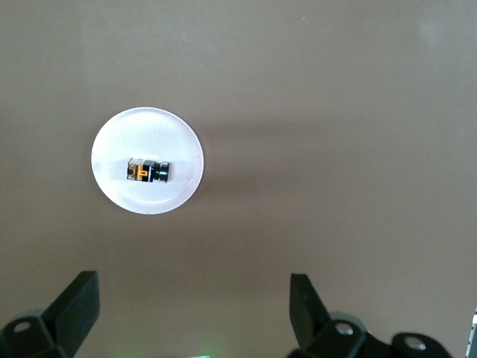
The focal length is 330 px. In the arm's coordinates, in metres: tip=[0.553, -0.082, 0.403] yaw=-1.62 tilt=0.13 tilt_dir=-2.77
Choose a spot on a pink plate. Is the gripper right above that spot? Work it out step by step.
Pink plate: pixel (115, 173)
Where the gripper would land: (197, 143)
Offset right in the picture ≈ -0.142 m
Offset up in the picture ≈ -0.050 m
Picture right, in the arm's axes = (cos(yaw), sin(yaw)) = (cos(-1.62), sin(-1.62)) = (-0.049, -0.999)
Picture up, in the arm's axes = (-sin(yaw), cos(yaw)) = (0.999, -0.049)
Move = offset right × picture right + offset up × picture up = -0.142 × (-0.049, -0.999) + (-0.050) × (0.999, -0.049) = (-0.043, 0.144) m
Goal = tip + move = (0.553, -0.082) + (-0.043, 0.144) = (0.510, 0.062) m
Length of the move = √((-0.043)² + 0.144²) = 0.150 m
Lined up (within 0.02 m)? 0.150 ≥ 0.02, so no
